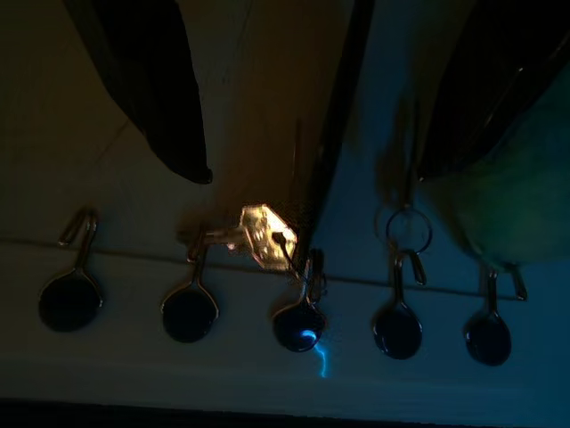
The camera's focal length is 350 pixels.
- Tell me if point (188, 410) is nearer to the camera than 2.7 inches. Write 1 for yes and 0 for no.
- 0
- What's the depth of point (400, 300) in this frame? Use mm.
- The depth is 141 millimetres.
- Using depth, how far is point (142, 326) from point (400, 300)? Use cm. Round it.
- About 10 centimetres.
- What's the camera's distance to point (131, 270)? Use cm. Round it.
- 13 centimetres.
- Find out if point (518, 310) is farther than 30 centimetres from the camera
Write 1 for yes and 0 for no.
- 0
